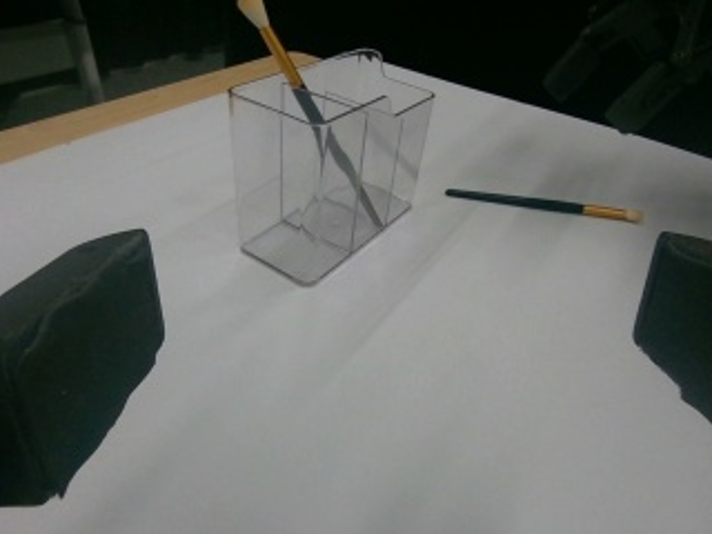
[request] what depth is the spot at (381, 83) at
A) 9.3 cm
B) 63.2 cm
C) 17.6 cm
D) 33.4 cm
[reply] D
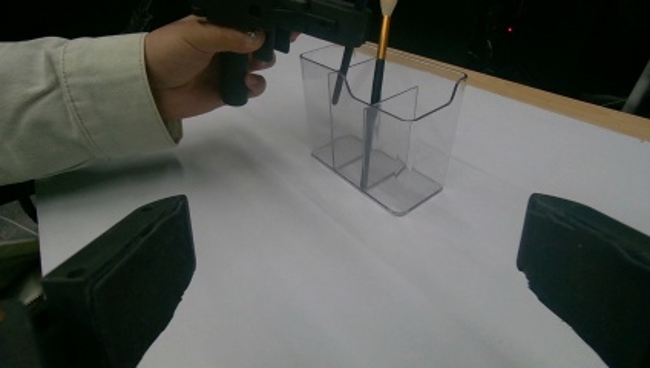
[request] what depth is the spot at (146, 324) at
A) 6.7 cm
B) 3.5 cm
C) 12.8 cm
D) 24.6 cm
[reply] A
